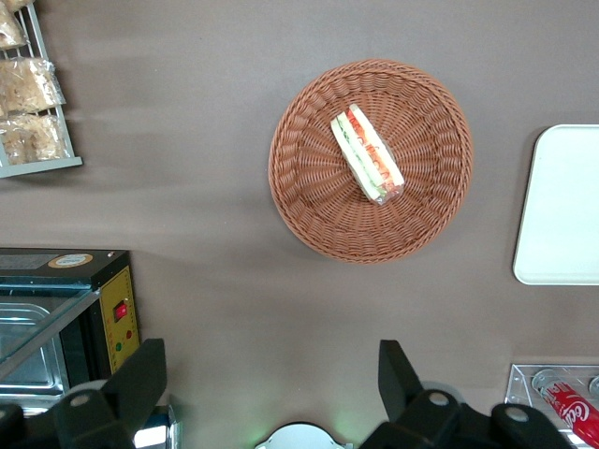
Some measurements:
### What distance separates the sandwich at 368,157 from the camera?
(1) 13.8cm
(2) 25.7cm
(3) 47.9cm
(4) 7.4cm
(3) 47.9cm

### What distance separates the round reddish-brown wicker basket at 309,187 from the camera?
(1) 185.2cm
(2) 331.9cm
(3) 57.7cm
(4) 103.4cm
(3) 57.7cm

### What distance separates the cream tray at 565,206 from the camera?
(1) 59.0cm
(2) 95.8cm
(1) 59.0cm

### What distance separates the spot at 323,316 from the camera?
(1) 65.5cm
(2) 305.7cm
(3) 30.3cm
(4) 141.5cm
(1) 65.5cm

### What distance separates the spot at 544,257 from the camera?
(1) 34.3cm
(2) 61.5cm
(2) 61.5cm

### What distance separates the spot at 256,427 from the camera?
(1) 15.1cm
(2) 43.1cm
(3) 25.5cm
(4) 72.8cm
(4) 72.8cm

